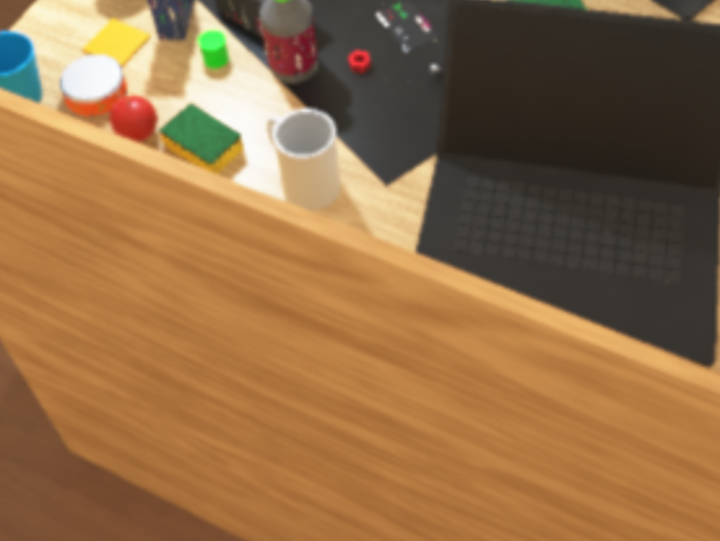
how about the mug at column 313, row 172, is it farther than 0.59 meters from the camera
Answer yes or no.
Yes
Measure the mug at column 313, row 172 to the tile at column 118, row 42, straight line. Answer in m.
Around 0.42 meters
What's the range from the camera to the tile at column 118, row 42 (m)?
Around 1.54 meters
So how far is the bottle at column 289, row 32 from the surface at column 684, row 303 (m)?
Around 0.59 meters
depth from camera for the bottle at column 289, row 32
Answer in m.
Around 1.41 meters
